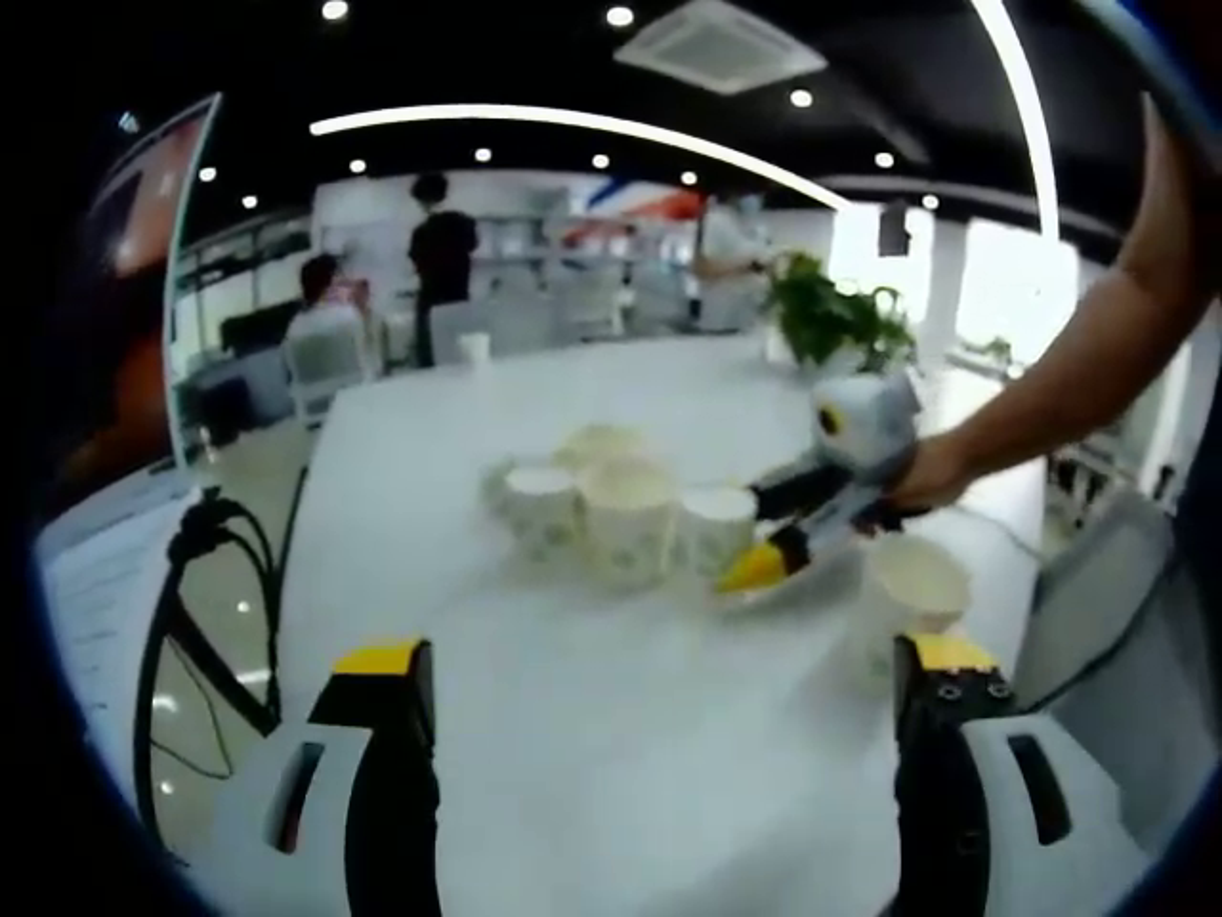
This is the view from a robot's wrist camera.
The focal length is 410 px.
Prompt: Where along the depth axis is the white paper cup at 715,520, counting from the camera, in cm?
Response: 25.6 centimeters

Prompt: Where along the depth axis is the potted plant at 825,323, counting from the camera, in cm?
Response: 80.4 centimeters

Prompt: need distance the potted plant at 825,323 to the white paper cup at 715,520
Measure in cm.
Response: 74.0 centimeters

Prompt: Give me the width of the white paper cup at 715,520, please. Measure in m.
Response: 0.053 meters

